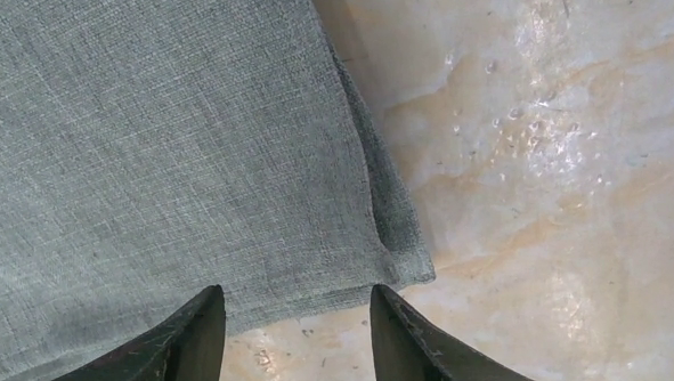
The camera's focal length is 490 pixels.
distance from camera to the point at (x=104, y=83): 15 centimeters
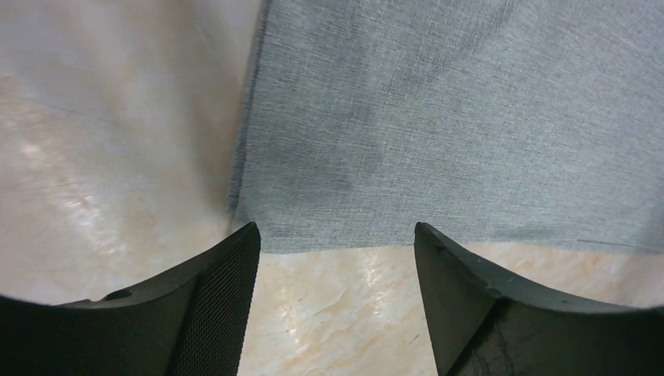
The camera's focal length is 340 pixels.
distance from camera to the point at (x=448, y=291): 10 centimeters
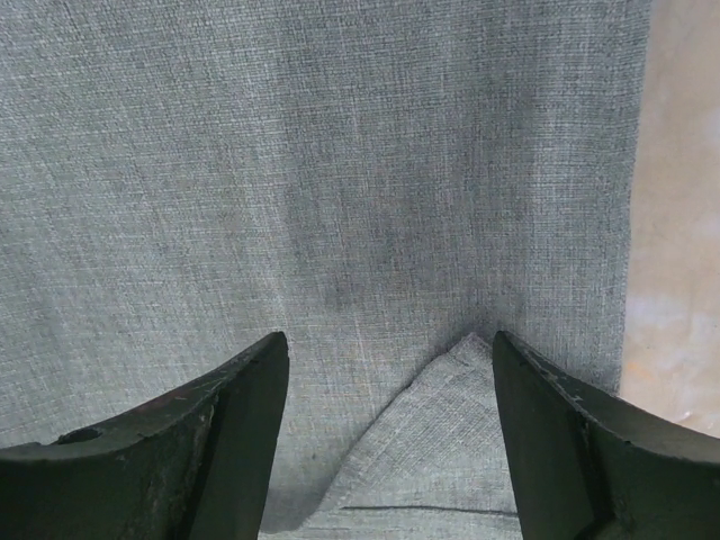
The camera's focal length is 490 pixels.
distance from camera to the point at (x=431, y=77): 13 centimeters
